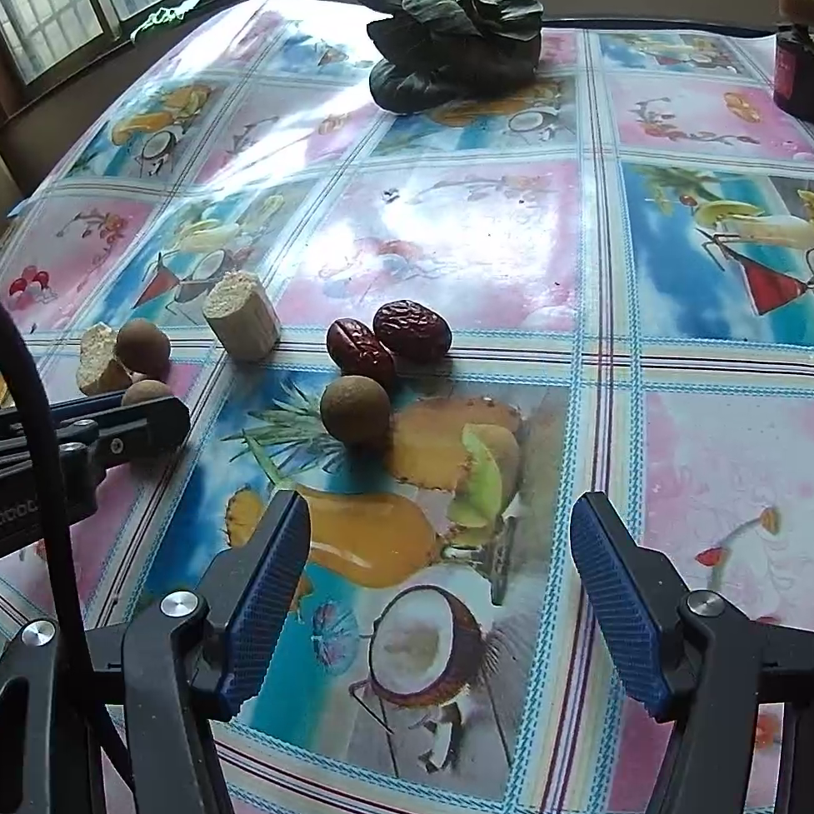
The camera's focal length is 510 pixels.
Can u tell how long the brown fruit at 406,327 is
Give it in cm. 2.8 centimeters
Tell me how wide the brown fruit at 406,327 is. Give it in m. 0.019 meters
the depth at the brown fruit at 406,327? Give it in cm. 17.2 centimeters
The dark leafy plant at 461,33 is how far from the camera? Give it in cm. 30.8 centimeters
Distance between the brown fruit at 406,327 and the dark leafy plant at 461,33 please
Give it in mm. 266 millimeters
